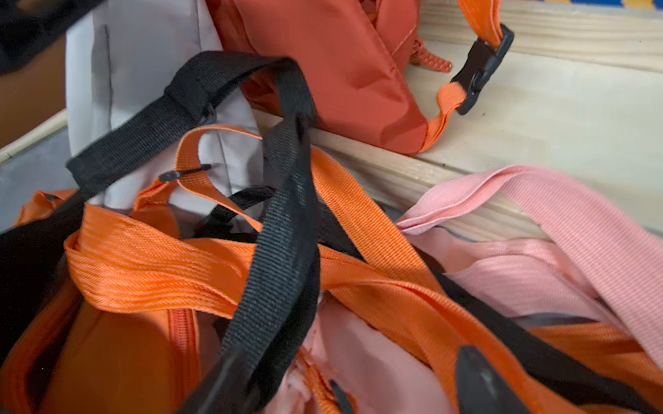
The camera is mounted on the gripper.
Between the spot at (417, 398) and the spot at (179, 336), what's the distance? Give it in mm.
129 mm or so.

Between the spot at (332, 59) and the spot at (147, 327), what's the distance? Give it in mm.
203 mm or so.

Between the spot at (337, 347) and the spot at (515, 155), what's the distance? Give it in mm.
217 mm or so.

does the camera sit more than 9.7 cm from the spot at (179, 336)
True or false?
True

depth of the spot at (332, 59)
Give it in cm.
It's 25.0 cm away.

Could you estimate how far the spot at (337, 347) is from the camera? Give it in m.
The spot at (337, 347) sits about 0.178 m away.

